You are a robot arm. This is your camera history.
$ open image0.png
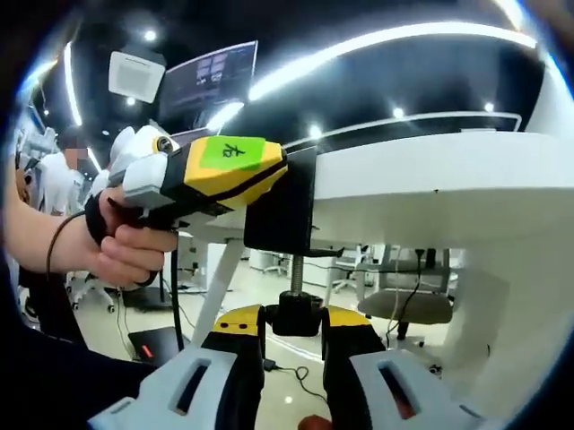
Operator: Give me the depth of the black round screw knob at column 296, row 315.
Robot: It's roughly 9.6 cm from the lens.
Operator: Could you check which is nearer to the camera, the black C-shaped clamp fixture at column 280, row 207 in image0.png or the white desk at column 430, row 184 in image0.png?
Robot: Should be the white desk.
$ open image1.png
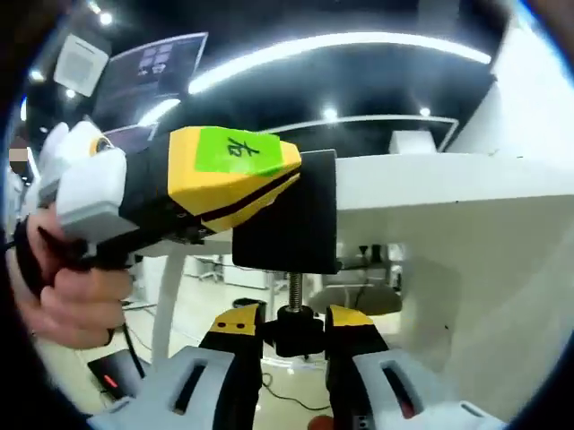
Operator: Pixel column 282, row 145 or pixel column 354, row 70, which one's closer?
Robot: Pixel column 282, row 145 is nearer.
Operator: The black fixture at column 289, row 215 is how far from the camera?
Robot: I'd say 7.9 cm.
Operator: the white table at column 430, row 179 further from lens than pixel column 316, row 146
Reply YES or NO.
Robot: NO
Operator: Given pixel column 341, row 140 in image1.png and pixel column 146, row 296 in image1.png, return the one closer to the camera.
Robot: Pixel column 146, row 296 in image1.png, by the look of it.
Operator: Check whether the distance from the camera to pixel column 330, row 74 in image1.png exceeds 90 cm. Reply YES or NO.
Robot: YES
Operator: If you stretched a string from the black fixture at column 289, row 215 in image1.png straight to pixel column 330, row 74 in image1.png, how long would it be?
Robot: That's roughly 282.3 cm.
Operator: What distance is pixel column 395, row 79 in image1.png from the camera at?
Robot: Roughly 193.1 cm from the viewpoint.
